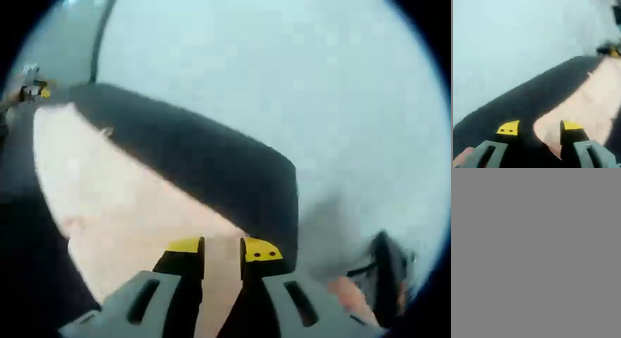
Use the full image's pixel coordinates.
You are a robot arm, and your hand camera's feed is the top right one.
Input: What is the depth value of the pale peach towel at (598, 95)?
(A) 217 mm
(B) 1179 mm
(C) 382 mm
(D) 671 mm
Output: (A)
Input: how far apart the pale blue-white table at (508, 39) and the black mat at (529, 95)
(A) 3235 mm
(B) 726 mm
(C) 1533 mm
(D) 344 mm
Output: (D)
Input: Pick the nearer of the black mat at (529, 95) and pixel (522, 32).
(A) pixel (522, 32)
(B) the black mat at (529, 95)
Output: (B)
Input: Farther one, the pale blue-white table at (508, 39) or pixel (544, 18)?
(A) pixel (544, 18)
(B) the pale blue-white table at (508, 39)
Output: (A)
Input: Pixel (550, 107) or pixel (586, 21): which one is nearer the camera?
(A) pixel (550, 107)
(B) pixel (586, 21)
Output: (A)
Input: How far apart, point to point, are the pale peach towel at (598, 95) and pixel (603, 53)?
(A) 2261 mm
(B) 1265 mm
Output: (B)
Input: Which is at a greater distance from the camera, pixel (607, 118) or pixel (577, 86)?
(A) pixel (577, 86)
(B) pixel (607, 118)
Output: (A)
